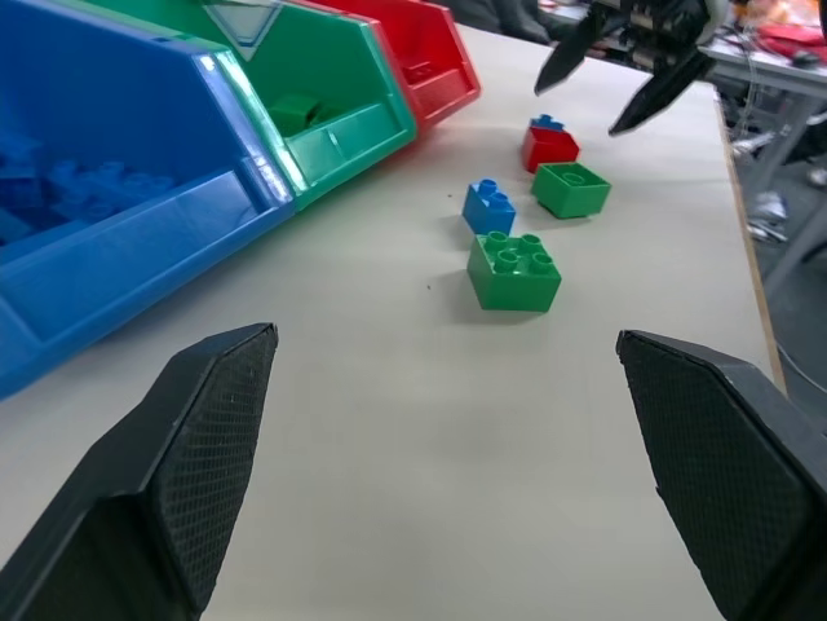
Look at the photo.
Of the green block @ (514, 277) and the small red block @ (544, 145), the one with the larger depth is the small red block.
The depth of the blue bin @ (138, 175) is 21.4 cm.
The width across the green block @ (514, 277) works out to 4.2 cm.
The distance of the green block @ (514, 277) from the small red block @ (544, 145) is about 16.5 cm.
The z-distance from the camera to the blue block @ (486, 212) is 26.3 cm.
